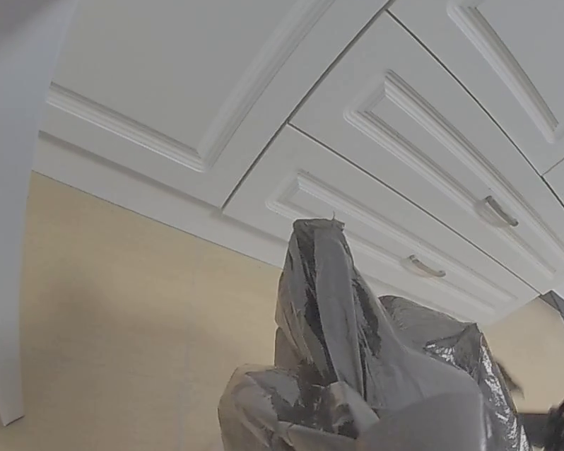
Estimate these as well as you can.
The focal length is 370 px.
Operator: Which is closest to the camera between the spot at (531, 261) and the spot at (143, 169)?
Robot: the spot at (143, 169)
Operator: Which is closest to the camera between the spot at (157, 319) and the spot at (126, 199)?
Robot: the spot at (157, 319)
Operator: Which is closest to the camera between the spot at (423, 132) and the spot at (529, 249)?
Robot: the spot at (423, 132)
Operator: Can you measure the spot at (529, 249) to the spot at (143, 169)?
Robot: 73.8 cm
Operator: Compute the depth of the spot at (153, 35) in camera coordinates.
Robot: 39.8 cm
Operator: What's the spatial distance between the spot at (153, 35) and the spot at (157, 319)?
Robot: 35.3 cm
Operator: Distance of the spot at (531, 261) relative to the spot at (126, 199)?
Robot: 81.3 cm
